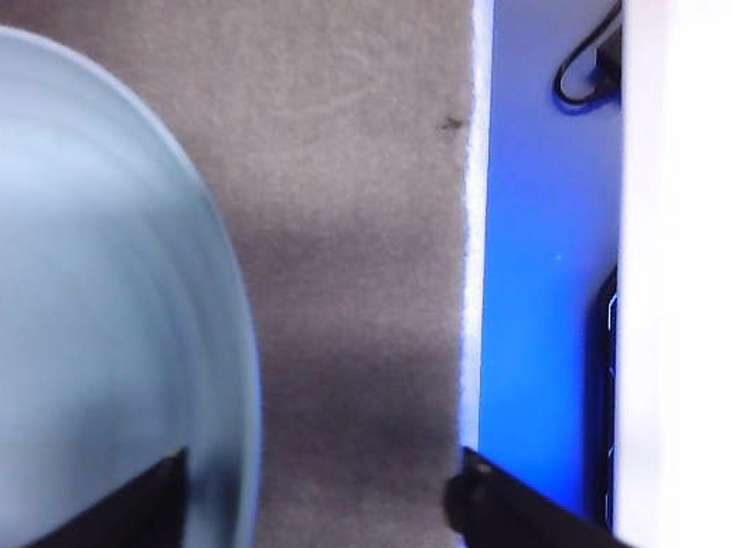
left/right shift for the pale plate located at column 16, row 326 = Left by 7.7 centimeters
forward distance from the jaw tips along the gripper's axis to the pale plate located at column 16, row 326 = 3.8 centimeters
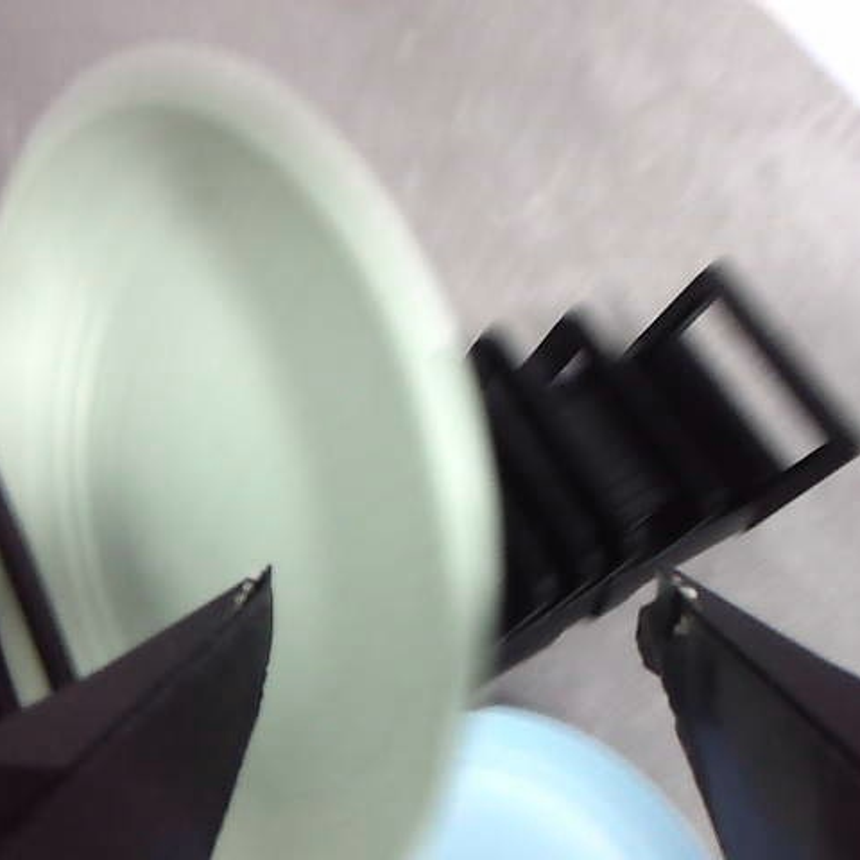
left/right shift for the green plate located at column 219, row 414 = Left by 6.4 centimeters
forward distance from the jaw tips along the gripper's axis to the green plate located at column 219, row 414 = 8.5 centimeters
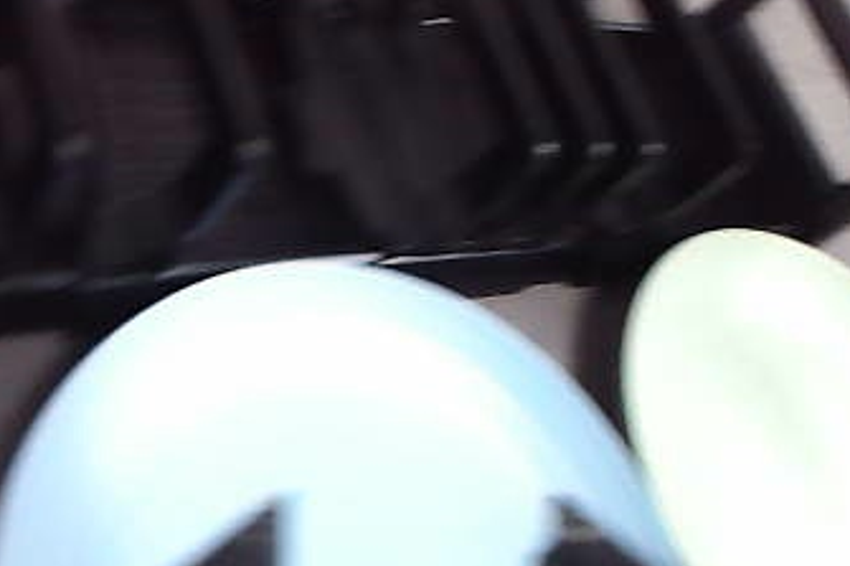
left/right shift for the blue plate located at column 323, row 531 = Left by 2.6 centimeters
forward distance from the jaw tips along the gripper's axis to the blue plate located at column 323, row 531 = 16.2 centimeters
